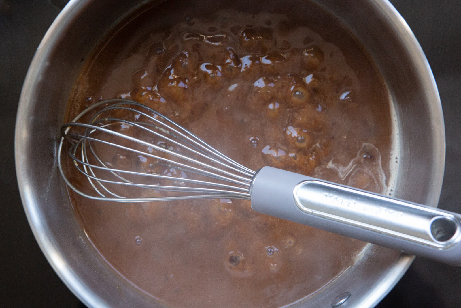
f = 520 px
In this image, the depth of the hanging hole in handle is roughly 9.9 in.
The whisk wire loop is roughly 2.2 in across.
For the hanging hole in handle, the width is 0.5 in.
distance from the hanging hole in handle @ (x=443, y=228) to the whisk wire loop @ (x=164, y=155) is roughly 6.6 in
